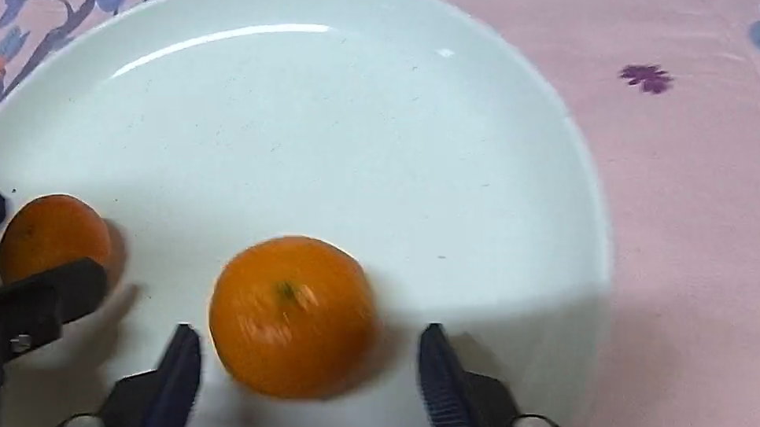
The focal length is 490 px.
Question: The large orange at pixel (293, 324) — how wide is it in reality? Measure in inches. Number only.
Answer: 1.7

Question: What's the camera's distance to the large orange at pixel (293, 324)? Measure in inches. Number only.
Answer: 4.4

